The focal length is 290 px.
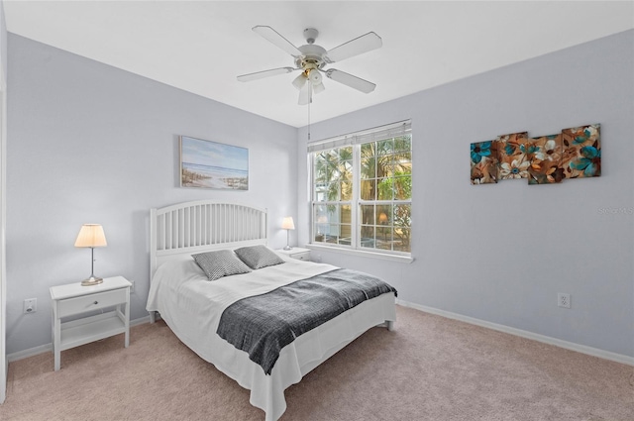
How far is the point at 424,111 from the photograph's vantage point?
3.40 m

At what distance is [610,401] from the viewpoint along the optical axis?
1858 millimetres

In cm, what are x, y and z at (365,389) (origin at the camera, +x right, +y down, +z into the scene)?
(33, 124, 198)

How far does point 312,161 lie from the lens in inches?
189

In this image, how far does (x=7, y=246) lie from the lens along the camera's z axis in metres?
2.30

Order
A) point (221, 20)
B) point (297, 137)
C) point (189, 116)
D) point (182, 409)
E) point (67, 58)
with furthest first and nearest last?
1. point (297, 137)
2. point (189, 116)
3. point (67, 58)
4. point (221, 20)
5. point (182, 409)

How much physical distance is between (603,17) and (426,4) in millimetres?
1367

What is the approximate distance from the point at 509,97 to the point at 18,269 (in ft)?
15.3

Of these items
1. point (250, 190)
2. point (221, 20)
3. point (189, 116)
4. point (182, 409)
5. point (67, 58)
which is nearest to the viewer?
point (182, 409)

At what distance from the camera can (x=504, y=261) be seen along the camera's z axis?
287 centimetres

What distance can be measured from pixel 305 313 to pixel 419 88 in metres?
2.83

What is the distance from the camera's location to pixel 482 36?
7.62 feet

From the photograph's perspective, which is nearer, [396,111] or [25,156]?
[25,156]

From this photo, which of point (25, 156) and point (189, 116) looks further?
point (189, 116)

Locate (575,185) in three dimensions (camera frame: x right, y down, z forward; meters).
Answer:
(2.25, -0.22, 2.49)

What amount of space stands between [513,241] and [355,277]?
1.60 m

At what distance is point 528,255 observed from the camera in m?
2.73

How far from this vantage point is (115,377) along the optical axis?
209 centimetres

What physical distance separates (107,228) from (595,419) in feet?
13.2

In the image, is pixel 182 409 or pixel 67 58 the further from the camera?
pixel 67 58

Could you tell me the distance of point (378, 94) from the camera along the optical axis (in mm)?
3488

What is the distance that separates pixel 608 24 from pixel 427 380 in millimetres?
3023

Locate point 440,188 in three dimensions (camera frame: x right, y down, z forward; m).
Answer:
(1.43, -0.25, 3.31)
